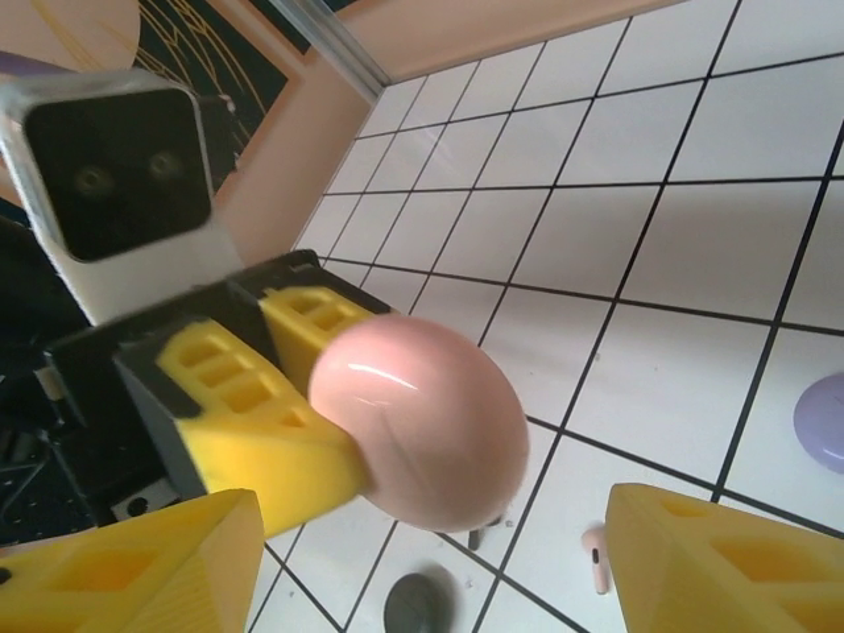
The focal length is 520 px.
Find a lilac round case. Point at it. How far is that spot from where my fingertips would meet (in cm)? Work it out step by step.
Where the fingertips would meet: at (433, 514), depth ≈ 9.3 cm
Lilac round case: at (823, 420), depth ≈ 24.5 cm
Ahead = object depth - fingertip depth = 24.5 - 9.3 = 15.2 cm
Right of the fingertips ≈ 18.9 cm
Down from the fingertips ≈ 1.2 cm
Total distance = √(ahead² + right² + down²) = √(15.2² + 18.9² + 1.2²) = 24.3 cm
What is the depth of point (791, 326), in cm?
28.8
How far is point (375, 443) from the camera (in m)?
0.10
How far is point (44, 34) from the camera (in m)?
0.59
